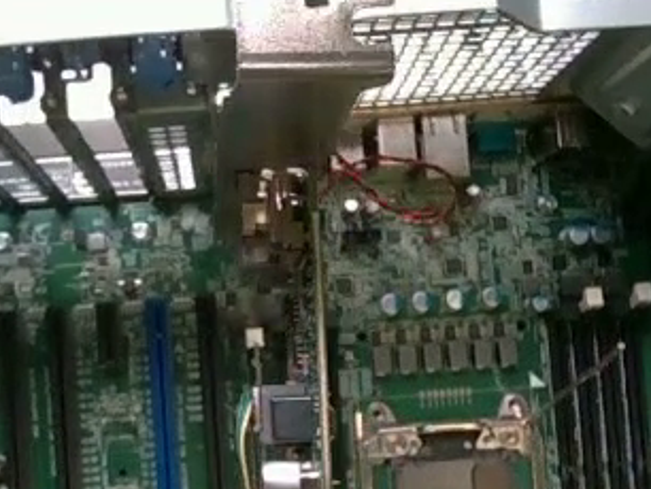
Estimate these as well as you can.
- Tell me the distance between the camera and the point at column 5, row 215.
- 13.5 inches.
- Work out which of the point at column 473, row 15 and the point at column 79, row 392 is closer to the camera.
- The point at column 473, row 15.
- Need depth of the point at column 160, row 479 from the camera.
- 12.7 inches.
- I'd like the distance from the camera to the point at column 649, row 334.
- 14.2 inches.
